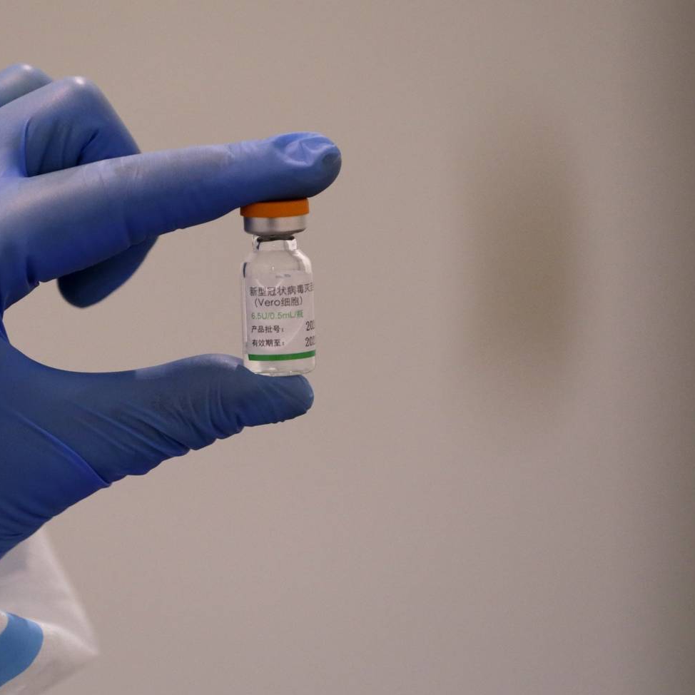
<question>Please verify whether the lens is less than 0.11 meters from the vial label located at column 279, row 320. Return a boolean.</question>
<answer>False</answer>
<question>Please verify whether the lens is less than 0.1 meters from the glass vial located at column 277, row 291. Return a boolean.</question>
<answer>False</answer>
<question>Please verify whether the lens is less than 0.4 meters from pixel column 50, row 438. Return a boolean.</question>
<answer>True</answer>
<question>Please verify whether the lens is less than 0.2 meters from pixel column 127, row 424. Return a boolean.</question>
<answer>False</answer>
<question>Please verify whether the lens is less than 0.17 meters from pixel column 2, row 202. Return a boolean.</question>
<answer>False</answer>
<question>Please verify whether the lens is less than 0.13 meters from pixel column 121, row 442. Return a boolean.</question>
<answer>False</answer>
